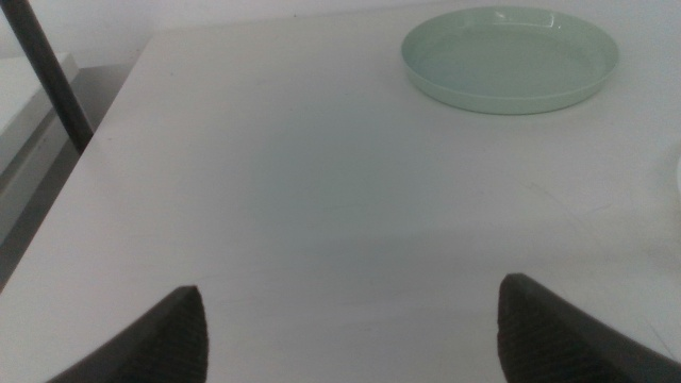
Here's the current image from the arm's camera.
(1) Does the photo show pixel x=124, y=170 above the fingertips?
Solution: yes
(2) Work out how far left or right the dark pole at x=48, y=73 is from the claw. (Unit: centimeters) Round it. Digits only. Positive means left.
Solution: 23
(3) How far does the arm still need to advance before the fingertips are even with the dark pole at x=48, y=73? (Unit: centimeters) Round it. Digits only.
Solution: 29
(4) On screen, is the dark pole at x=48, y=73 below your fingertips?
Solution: no
